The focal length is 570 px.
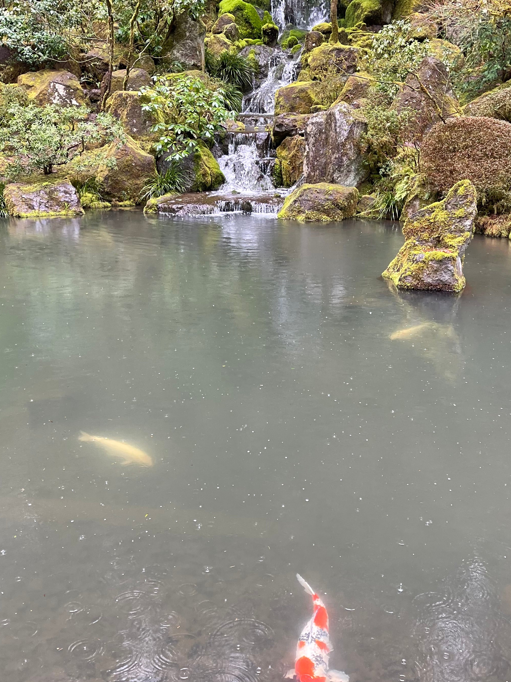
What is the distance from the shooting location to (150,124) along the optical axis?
1615cm

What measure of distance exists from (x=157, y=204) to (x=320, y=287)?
839cm

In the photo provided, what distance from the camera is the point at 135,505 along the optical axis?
111 inches

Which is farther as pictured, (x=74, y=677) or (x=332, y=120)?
(x=332, y=120)

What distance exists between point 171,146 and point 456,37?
8947 mm

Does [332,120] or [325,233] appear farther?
[332,120]

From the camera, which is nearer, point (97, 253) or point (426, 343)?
point (426, 343)

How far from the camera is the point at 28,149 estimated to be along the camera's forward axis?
13970mm

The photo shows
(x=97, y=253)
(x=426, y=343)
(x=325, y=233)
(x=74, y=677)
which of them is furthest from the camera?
(x=325, y=233)

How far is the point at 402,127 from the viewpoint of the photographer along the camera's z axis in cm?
1332

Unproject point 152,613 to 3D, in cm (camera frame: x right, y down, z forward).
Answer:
(-39, 103, 214)

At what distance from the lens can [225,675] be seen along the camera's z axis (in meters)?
1.88

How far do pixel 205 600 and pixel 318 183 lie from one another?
12.7 meters

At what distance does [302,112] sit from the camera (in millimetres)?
16721

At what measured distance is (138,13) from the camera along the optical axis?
1638 cm

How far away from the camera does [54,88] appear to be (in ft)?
55.0

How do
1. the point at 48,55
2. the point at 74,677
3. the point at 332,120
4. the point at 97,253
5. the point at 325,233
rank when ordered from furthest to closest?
1. the point at 48,55
2. the point at 332,120
3. the point at 325,233
4. the point at 97,253
5. the point at 74,677

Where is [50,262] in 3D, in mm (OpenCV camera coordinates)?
(-3031, -1164, 8556)

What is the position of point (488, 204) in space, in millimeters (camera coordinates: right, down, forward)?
(4880, -2854, 11729)

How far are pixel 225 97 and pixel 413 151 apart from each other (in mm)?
7127

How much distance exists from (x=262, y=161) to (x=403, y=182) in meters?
5.04

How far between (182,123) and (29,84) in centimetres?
527

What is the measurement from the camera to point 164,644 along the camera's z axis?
2010 millimetres
